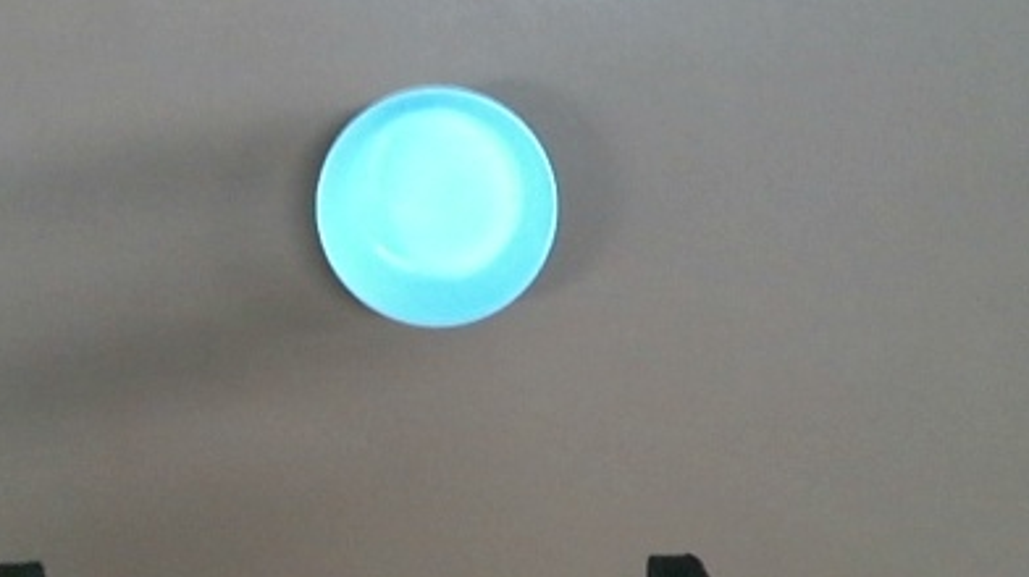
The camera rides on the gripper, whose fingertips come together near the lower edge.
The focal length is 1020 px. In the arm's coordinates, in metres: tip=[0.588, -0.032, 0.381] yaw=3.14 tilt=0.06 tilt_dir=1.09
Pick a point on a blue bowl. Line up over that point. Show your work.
Blue bowl: at (437, 190)
Going straight down, the gripper lands at: (407, 198)
Offset right in the picture ≈ 0.016 m
Offset up in the picture ≈ 0.004 m
Picture right, in the arm's axes = (cos(yaw), sin(yaw)) = (cos(3.14), sin(3.14)) = (-1.000, 0.002)
Picture up, in the arm's axes = (-sin(yaw), cos(yaw)) = (-0.002, -1.000)
Move = offset right · picture right + offset up · picture up = 0.016 · (-1.000, 0.002) + 0.004 · (-0.002, -1.000) = (-0.016, -0.004) m
New position = tip + move = (0.588, -0.032) + (-0.016, -0.004) = (0.572, -0.036) m
Length of the move = √((-0.016)² + (-0.004)²) = 0.016 m
Lined up before moving (within 0.02 m)? 0.016 < 0.02, so yes
